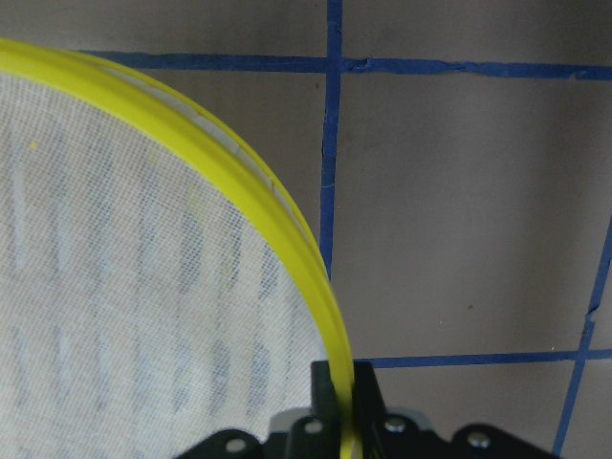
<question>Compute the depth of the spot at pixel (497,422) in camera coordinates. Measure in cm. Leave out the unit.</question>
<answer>41.1</answer>
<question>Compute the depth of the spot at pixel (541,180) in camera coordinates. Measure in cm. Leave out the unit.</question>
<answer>34.1</answer>
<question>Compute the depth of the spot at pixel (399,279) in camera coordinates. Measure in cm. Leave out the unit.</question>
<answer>35.5</answer>
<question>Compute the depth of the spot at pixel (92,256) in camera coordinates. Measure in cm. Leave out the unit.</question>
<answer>15.4</answer>
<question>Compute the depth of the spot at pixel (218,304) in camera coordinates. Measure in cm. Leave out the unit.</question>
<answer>15.4</answer>
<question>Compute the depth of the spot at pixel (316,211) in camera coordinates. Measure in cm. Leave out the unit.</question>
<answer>33.1</answer>
